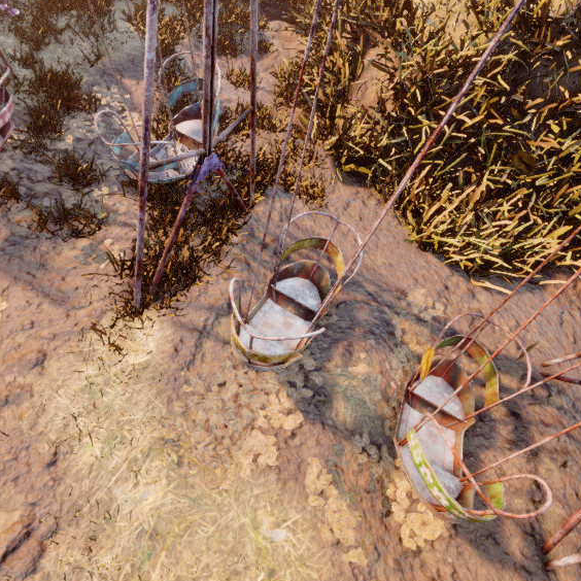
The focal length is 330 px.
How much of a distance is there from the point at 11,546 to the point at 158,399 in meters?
1.69

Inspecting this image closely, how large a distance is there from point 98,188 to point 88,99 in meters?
2.65

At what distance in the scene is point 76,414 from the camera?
3744 millimetres

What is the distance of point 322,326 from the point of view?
5.62 metres

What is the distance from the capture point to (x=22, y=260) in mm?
4891

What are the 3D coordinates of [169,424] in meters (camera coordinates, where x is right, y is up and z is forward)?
(-1.42, -1.58, 3.88)

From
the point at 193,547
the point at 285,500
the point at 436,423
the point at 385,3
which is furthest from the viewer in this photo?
the point at 385,3

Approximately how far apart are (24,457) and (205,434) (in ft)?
5.89

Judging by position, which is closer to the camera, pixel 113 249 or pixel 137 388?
pixel 137 388

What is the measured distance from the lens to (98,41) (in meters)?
8.63

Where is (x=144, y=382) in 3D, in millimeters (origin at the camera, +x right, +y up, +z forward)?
(-1795, -1139, 4092)

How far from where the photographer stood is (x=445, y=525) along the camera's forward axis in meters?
4.16

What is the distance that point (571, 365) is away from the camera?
244 inches

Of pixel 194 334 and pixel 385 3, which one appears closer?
pixel 194 334

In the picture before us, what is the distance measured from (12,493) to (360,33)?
12186mm

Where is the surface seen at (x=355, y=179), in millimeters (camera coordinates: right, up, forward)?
(1606, 2704, 8047)

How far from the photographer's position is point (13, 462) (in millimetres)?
3374

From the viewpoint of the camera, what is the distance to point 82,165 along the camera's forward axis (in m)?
6.40

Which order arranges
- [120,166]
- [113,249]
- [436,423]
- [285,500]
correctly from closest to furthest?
[436,423], [285,500], [113,249], [120,166]

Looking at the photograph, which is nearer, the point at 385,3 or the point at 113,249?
the point at 113,249

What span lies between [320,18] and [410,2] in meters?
3.79

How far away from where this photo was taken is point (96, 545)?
10.3ft

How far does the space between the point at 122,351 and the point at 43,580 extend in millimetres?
2176
